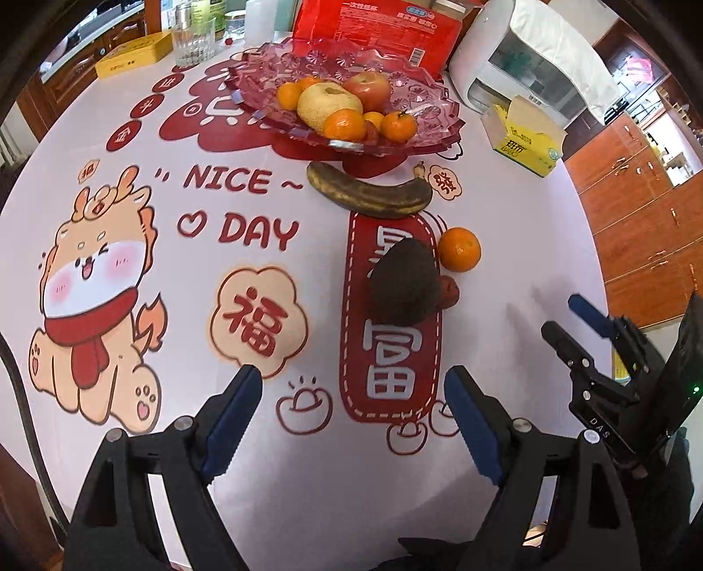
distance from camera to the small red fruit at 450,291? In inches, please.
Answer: 8.9 in
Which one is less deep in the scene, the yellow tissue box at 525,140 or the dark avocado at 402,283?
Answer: the dark avocado
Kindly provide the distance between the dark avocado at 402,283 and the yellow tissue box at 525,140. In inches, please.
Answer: 14.9 in
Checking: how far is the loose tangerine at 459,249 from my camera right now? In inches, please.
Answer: 9.3 in
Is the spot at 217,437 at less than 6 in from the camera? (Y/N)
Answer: Y
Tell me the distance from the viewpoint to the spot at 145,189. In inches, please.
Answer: 8.2 in
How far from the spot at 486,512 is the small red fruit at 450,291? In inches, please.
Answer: 10.1 in
